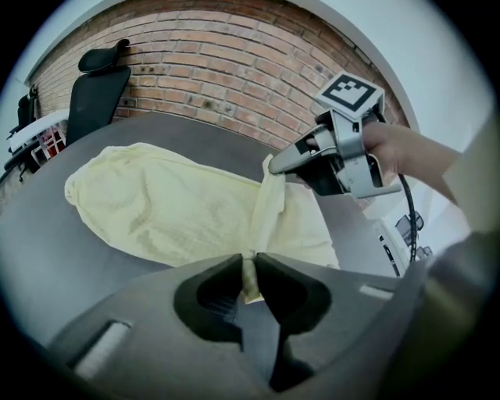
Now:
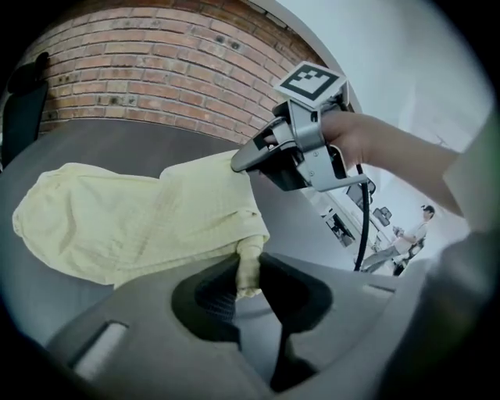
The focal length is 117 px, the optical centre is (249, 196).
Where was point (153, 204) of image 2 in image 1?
[325, 238]
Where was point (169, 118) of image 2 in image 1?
[263, 135]
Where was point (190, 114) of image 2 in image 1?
[283, 135]
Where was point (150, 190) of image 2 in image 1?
[317, 224]
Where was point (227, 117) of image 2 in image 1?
hidden
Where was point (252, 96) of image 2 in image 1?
hidden
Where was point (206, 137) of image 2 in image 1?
hidden
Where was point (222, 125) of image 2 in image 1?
hidden
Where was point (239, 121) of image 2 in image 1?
hidden
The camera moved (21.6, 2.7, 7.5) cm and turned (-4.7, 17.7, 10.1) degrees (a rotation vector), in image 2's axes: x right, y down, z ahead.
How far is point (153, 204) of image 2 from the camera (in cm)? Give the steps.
Same point in image 1: (325, 238)
Lens distortion: too large to triangulate
Depth ≈ 14.5 cm
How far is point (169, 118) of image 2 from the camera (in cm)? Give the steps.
Same point in image 1: (263, 135)
Lens distortion: too large to triangulate
Depth ≈ 41.7 cm
